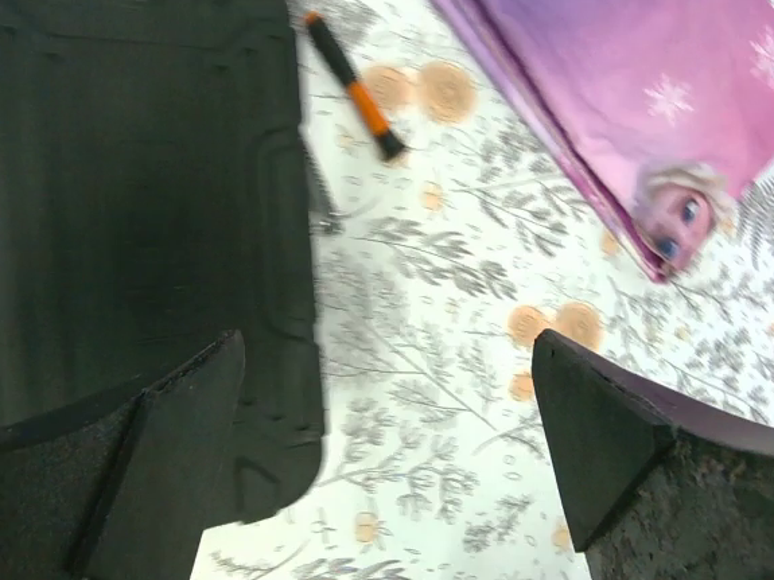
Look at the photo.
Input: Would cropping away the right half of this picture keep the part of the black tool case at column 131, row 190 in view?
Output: Yes.
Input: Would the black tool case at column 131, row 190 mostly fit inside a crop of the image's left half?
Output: Yes.
